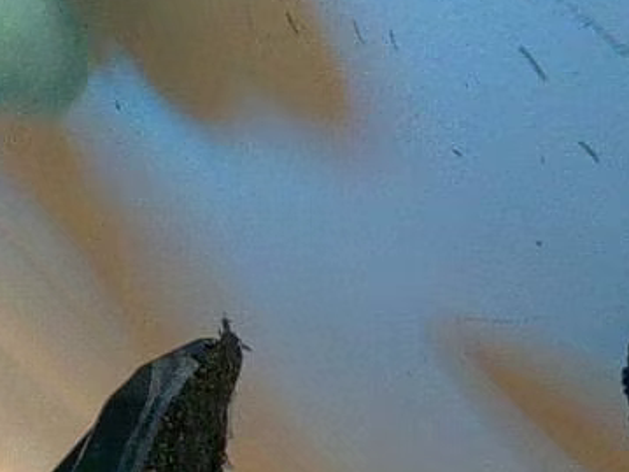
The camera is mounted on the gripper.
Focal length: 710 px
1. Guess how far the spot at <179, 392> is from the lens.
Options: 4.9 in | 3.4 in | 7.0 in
3.4 in
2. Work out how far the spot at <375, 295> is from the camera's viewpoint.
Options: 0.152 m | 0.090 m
0.152 m
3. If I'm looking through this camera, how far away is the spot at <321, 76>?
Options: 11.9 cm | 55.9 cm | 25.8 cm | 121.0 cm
11.9 cm
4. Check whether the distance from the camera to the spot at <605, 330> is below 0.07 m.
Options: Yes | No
No
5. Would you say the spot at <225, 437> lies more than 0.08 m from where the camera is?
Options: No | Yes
Yes
